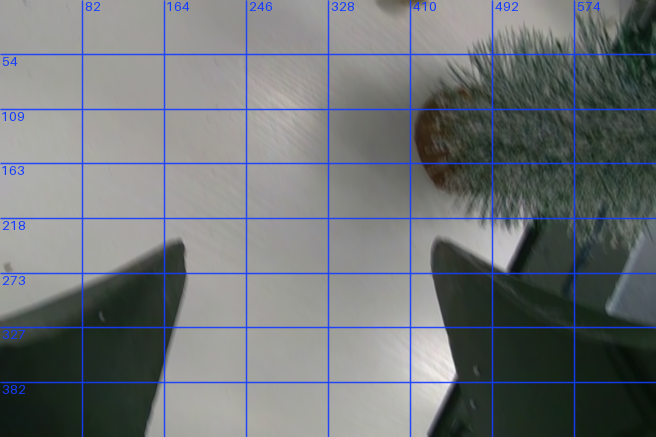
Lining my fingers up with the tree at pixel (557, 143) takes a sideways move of 13.4 cm right.
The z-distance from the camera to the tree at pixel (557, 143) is 22.7 cm.
